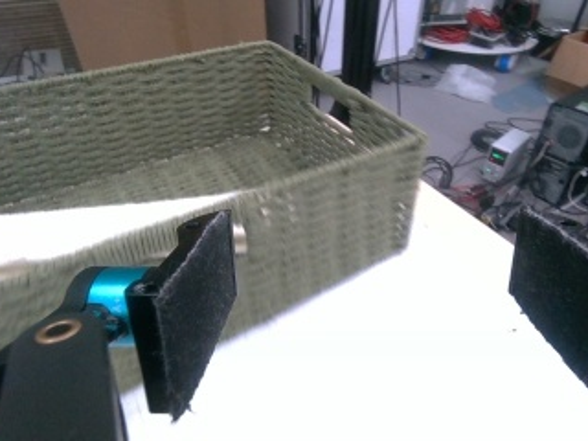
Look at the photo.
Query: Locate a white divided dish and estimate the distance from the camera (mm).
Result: Can't see any white divided dish.
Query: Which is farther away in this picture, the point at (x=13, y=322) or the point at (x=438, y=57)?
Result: point at (x=438, y=57)
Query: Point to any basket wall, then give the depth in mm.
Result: (x=339, y=210), 290 millimetres
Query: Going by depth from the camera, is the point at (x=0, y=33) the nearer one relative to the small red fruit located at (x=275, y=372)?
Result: Not in this picture.
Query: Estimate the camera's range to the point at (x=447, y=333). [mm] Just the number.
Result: 300
